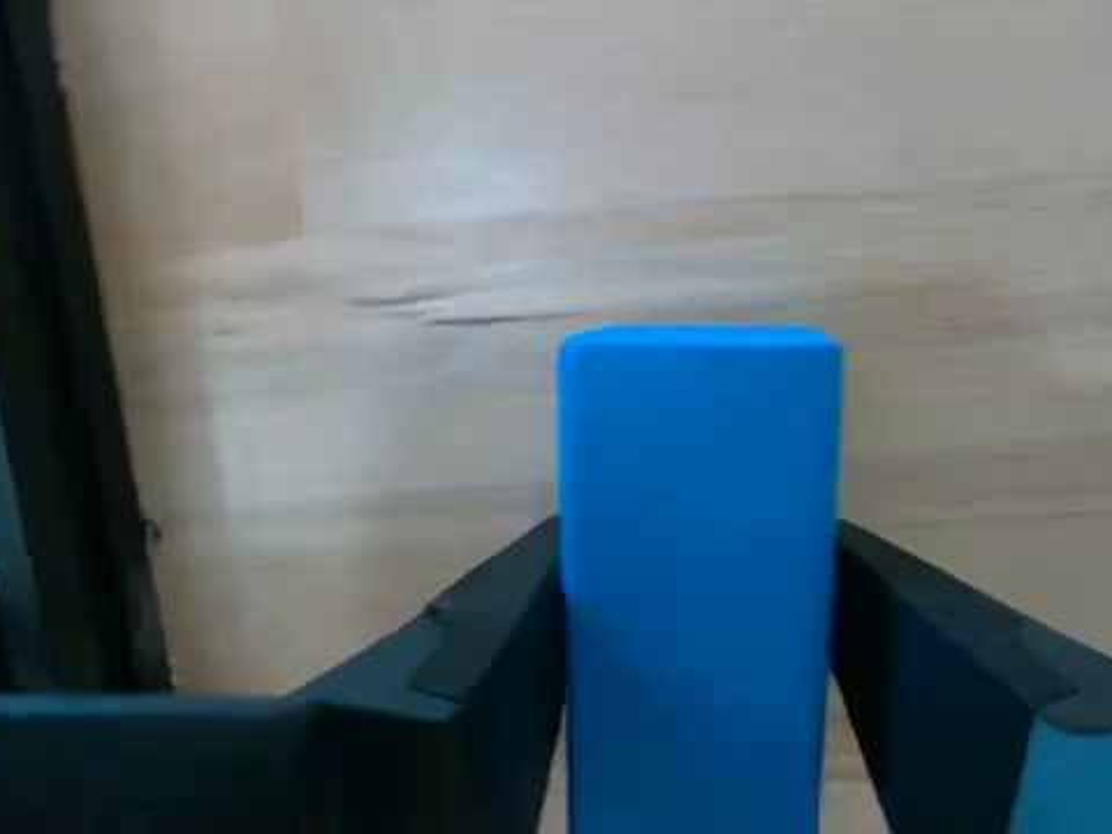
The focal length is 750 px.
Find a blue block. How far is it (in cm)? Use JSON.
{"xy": [698, 404], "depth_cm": 7.9}
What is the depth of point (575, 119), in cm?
10.4
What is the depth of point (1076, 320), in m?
0.103
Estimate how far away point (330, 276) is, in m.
0.111
